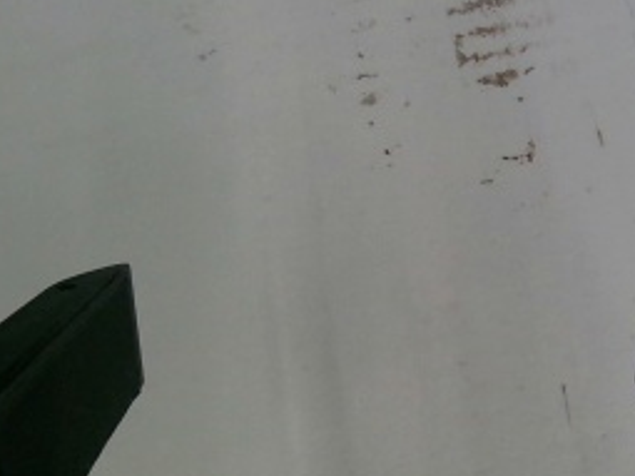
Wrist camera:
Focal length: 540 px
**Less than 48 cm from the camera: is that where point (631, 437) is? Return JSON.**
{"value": true}

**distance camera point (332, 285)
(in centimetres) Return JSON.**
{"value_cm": 20.6}

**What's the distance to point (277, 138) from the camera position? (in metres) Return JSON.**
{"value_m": 0.216}

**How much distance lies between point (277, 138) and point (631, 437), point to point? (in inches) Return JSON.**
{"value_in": 7.0}

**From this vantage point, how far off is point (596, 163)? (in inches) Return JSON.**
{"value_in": 8.4}

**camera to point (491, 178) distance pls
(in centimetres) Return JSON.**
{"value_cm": 21.3}

